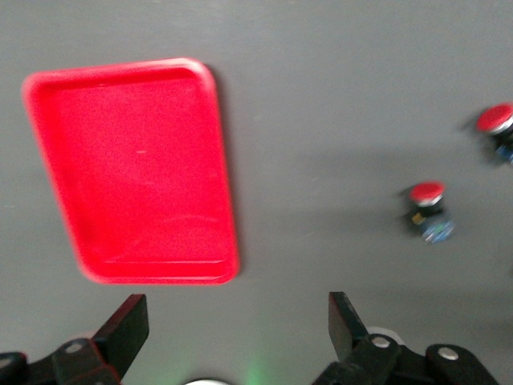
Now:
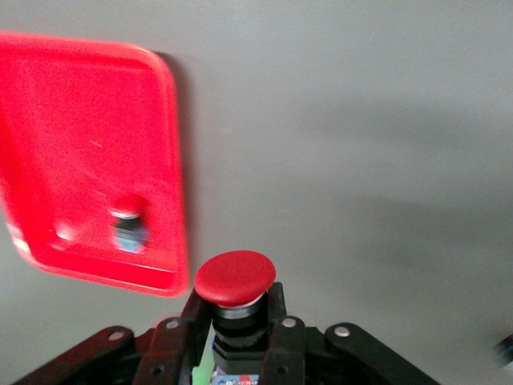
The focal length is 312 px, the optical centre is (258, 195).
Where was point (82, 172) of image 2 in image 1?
[136, 180]
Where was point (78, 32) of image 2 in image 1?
[128, 59]
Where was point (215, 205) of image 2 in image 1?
[257, 186]
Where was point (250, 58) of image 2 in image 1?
[272, 52]
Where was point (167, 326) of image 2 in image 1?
on the gripper
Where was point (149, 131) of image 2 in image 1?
[193, 130]
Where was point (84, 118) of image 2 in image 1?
[136, 131]
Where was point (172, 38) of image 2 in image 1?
[207, 47]
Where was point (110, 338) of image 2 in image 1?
on the gripper
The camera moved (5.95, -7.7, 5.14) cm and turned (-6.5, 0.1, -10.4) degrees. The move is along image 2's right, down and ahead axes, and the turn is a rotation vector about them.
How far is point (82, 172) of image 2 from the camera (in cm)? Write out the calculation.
Same point in image 1: (136, 180)
Lens distortion: small
Corrected for the turn = (136, 180) rotated by (6.5, -0.1, 10.4) degrees = (141, 122)
Disparity in x = 141 - 82 = 59 px
Pixels from centre = 141 - 258 = -117 px
Depth = (focal length · move right - pixels from centre · move ahead) / disparity = (312 · 5.95 - (-117) · 5.14) / 59 = (1856.4 - (-601.38)) / 59 = 2457.78 / 59 = 41.7 cm
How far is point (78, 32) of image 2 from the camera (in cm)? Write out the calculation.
Same point in image 1: (128, 59)
Lens distortion: small
Corrected for the turn = (128, 59) rotated by (6.5, -0.1, 10.4) degrees = (151, -9)
Disparity in x = 151 - 78 = 73 px
Pixels from centre = 151 - 258 = -107 px
Depth = (focal length · move right - pixels from centre · move ahead) / disparity = (312 · 5.95 - (-107) · 5.14) / 73 = (1856.4 - (-549.98)) / 73 = 2406.38 / 73 = 33.0 cm
